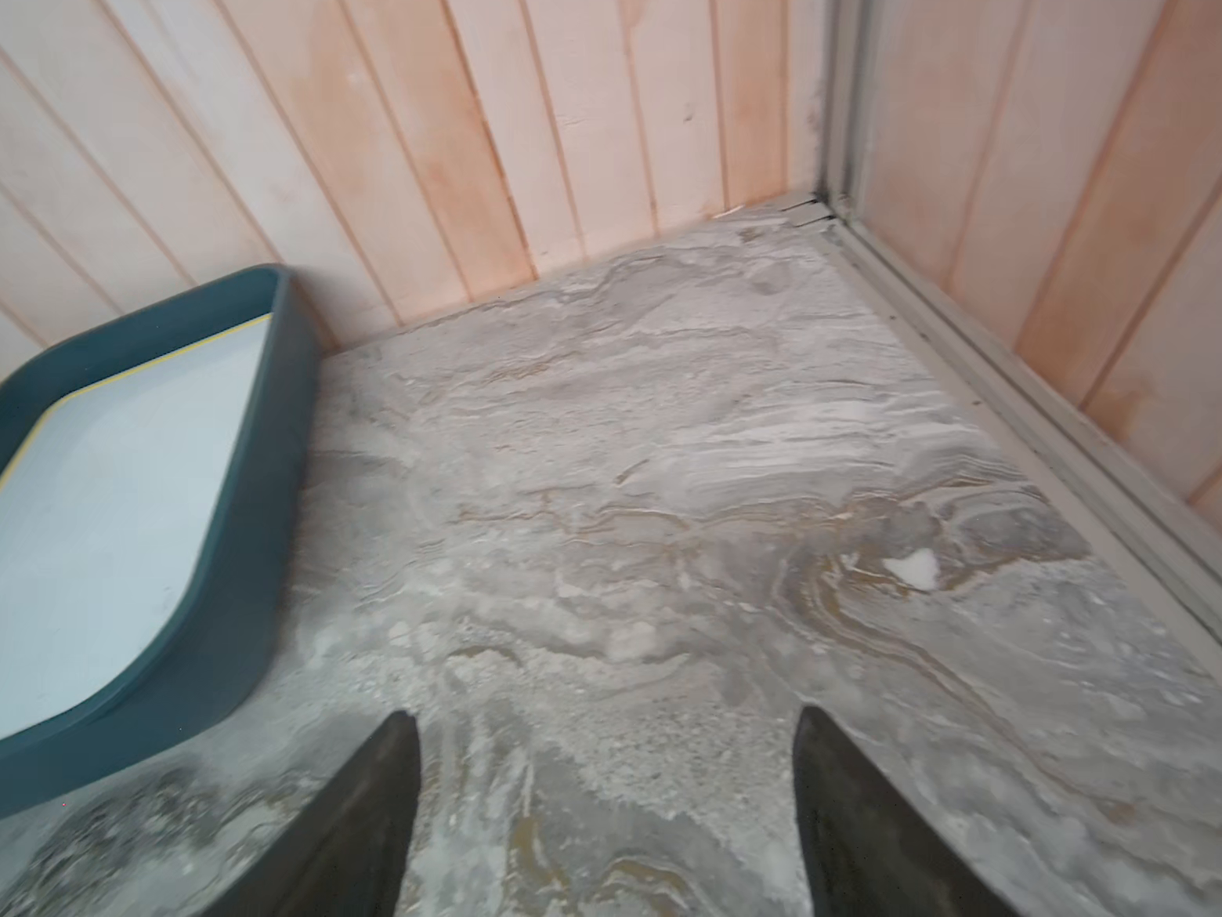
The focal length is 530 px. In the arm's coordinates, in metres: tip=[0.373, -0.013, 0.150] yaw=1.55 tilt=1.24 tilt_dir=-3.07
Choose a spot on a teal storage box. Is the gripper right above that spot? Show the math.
Teal storage box: pixel (238, 547)
Where the gripper would land: (708, 863)
Offset right in the picture ≈ -0.216 m
Offset up in the picture ≈ 0.118 m
Picture right, in the arm's axes = (cos(yaw), sin(yaw)) = (cos(1.55), sin(1.55)) = (0.021, 1.000)
Picture up, in the arm's axes = (-sin(yaw), cos(yaw)) = (-1.000, 0.021)
Move = offset right · picture right + offset up · picture up = -0.216 · (0.021, 1.000) + 0.118 · (-1.000, 0.021) = (-0.123, -0.214) m
Target = tip + move = (0.373, -0.013) + (-0.123, -0.214) = (0.250, -0.227) m
Length of the move = √((-0.123)² + (-0.214)²) = 0.247 m
Lined up (within 0.02 m)? 0.247 ≥ 0.02, so no
